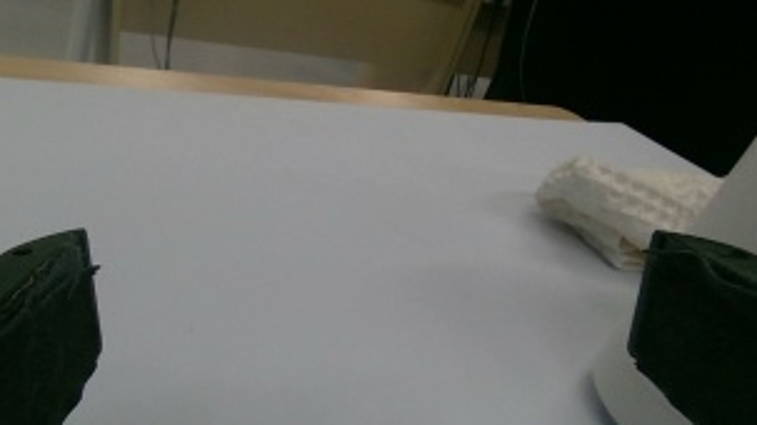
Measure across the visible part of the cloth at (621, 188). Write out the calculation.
Real span ≈ 6.8 cm
Edge pixels: (582, 158), (673, 228)
Span in the image = √((673 - 582)² + (228 - 158)²) = 115 px
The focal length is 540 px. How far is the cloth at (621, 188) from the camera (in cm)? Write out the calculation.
Depth = focal length · real span / span in the image = 540 · 6.8 / 115 = 31.9 cm
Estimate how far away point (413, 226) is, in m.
0.329
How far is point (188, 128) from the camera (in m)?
0.360
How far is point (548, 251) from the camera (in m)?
0.346
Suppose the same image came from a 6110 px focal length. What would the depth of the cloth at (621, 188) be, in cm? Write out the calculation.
Depth = focal length · real span / span in the image = 6110 · 6.8 / 115 = 361.3 cm
